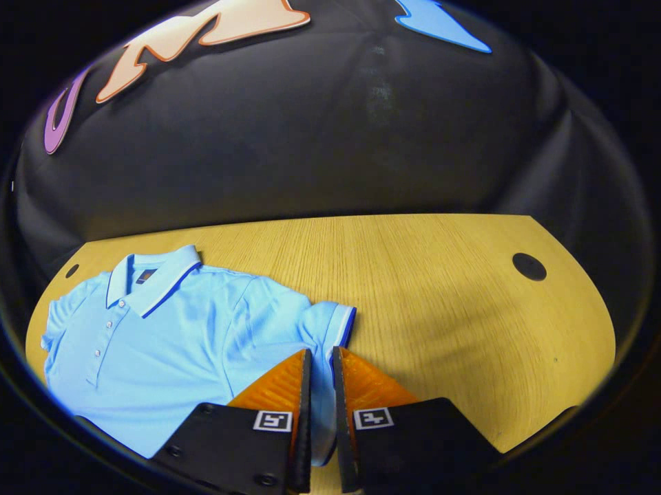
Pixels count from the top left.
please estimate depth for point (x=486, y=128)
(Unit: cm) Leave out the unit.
21.5
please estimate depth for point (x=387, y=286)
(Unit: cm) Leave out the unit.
20.6
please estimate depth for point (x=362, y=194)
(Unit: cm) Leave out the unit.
30.3
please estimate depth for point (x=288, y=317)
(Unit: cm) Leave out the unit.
17.5
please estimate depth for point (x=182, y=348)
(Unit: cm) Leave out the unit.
14.4
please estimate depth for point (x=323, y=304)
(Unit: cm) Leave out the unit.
16.8
